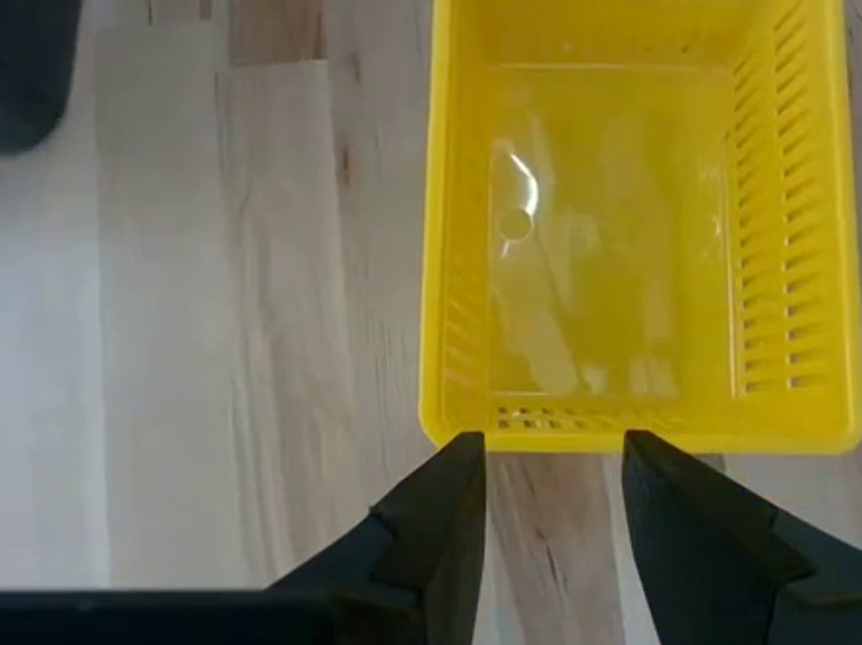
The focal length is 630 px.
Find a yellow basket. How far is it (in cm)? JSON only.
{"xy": [634, 231], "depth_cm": 23.5}
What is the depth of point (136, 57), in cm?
24.1
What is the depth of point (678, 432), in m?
0.171
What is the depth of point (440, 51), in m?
0.173
